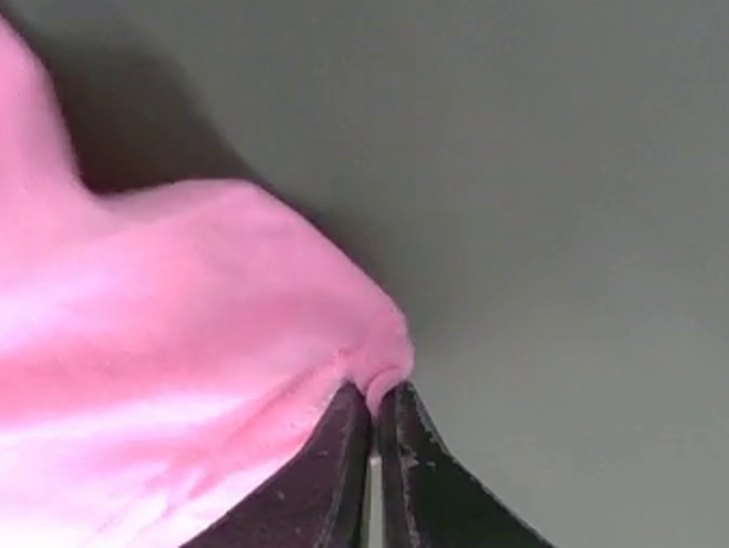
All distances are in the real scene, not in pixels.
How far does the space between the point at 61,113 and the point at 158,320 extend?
0.125 feet

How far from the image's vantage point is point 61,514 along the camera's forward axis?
171 mm

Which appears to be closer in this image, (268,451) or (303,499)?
(303,499)

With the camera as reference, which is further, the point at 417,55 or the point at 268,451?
the point at 268,451

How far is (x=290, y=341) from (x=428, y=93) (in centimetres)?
5.0

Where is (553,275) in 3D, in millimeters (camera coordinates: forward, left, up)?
(153, -34, 0)

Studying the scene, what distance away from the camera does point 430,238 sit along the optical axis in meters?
0.15

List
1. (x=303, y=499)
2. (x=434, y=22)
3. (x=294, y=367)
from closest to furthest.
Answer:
1. (x=303, y=499)
2. (x=434, y=22)
3. (x=294, y=367)

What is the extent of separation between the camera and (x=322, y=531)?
84 millimetres

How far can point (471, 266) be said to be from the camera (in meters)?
0.15

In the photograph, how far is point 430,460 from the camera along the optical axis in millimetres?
106

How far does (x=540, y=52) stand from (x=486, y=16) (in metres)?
0.01

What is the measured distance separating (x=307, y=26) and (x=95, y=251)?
52 millimetres

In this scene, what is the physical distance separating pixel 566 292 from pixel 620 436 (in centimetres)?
3.9

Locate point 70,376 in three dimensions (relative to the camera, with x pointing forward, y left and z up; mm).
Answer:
(154, 53, -19)

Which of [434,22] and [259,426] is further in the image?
[259,426]

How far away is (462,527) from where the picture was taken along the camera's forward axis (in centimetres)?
8.5

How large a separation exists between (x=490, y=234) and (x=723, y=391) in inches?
2.36

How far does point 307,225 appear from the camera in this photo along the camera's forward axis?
0.15 m

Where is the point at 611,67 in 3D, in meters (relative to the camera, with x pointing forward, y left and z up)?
(0.132, -0.039, 0.032)

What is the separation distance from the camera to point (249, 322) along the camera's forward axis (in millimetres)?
151

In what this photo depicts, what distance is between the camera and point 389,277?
0.509 ft

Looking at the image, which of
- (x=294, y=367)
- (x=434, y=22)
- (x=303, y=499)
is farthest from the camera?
(x=294, y=367)
